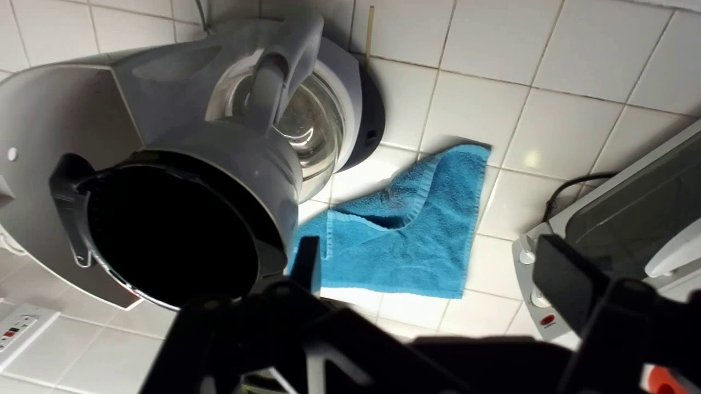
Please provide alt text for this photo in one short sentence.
A robotic gripper is positioned above a white tiled surface holding a coffee maker, a blue cloth and a white appliance with knobs.
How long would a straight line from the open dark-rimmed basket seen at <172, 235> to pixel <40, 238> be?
Approx. 4.8 in.
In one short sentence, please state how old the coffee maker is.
The age of the coffee maker cannot be determined from the photo.
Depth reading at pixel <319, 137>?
Approx. 19.4 in.
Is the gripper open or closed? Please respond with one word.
Open
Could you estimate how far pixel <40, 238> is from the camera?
Approx. 12.8 in.
